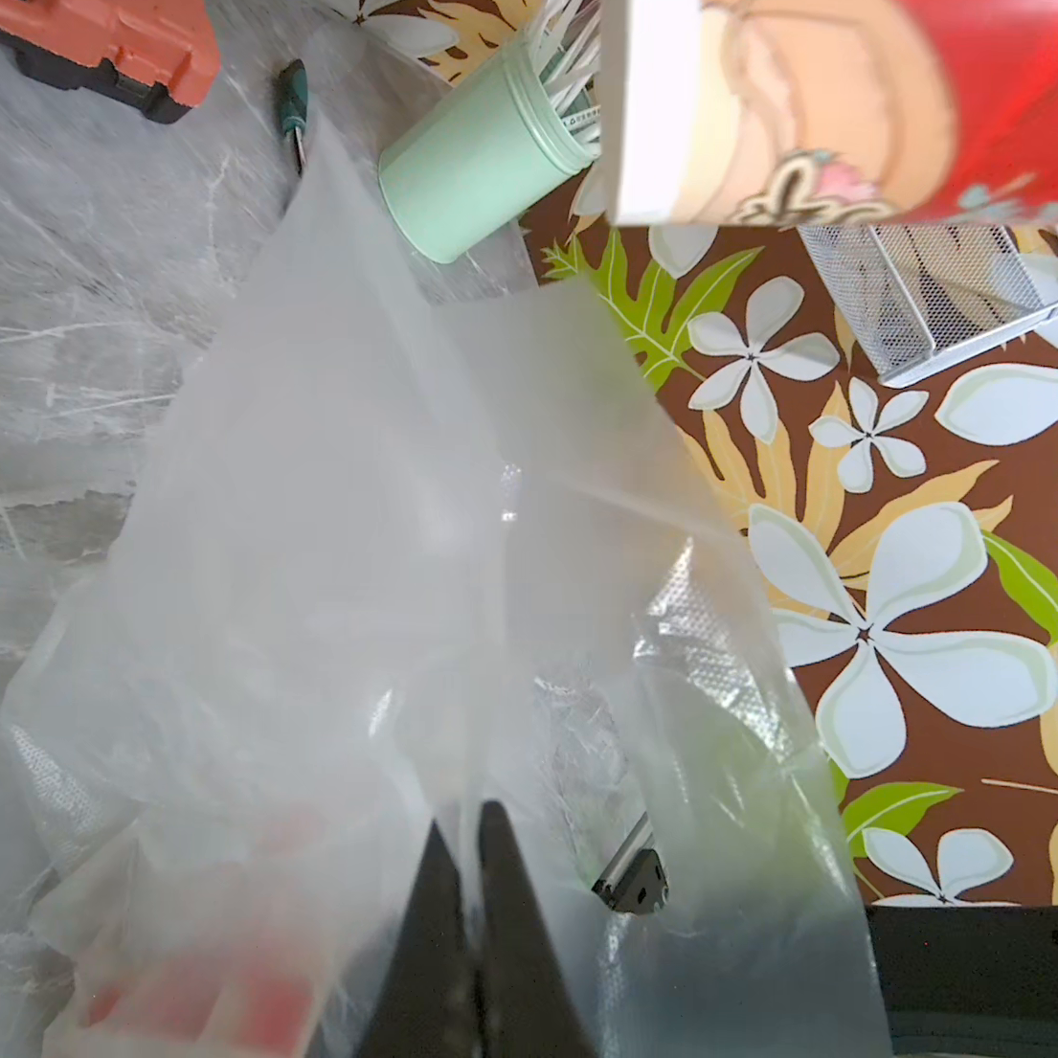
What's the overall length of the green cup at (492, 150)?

~0.151 m.

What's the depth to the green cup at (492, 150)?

~0.487 m.

